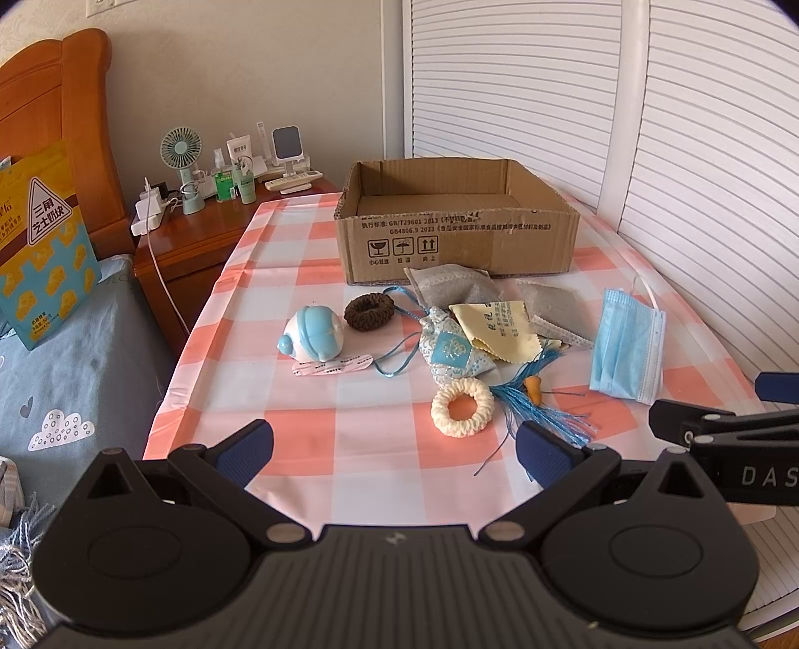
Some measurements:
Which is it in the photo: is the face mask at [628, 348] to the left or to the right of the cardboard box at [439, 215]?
right
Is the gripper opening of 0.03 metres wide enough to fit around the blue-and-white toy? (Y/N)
N
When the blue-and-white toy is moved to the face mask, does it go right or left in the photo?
right
